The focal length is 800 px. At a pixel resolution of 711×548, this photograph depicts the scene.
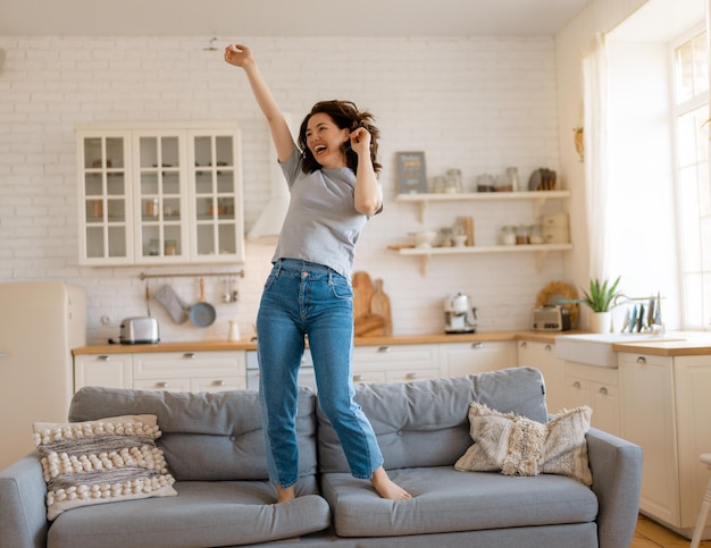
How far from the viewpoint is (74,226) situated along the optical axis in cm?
572

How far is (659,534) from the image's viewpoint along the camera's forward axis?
3.65 metres

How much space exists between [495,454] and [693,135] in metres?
3.06

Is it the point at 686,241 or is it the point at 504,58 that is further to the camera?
the point at 504,58

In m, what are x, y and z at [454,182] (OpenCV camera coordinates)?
(0.72, -0.67, 5.82)

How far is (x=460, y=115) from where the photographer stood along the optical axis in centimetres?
600

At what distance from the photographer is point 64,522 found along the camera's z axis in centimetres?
245

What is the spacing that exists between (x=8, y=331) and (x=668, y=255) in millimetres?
4147

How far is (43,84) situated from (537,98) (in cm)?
362

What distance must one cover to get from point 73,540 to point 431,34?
4.61 metres

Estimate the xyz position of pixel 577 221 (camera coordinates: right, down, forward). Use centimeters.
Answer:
(159, -37, 575)

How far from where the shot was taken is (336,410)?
2.60 meters

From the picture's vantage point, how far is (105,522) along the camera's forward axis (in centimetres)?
245

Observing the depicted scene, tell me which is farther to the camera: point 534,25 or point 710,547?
point 534,25

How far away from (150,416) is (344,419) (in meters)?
0.74

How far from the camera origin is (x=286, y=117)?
223 inches

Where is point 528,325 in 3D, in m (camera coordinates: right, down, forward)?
(1.30, 0.38, 6.01)

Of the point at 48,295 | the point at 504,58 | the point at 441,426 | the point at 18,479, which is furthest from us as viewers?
the point at 504,58

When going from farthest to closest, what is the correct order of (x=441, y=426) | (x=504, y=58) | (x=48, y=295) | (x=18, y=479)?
(x=504, y=58), (x=48, y=295), (x=441, y=426), (x=18, y=479)

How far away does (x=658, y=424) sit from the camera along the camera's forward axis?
3611 millimetres

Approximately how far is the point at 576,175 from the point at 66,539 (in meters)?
4.40

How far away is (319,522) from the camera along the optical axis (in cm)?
251
